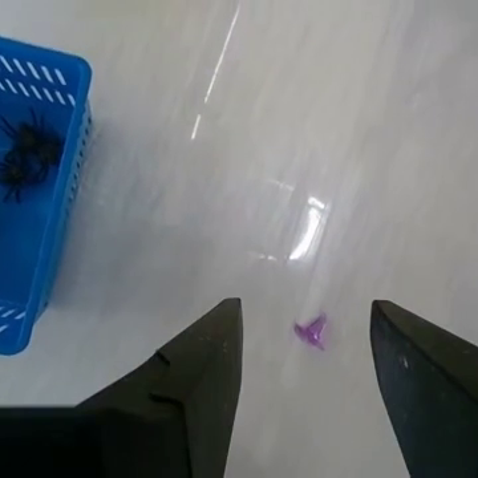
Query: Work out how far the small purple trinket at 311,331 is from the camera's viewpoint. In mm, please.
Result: It's roughly 286 millimeters from the lens.
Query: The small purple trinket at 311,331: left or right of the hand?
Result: Should be right.
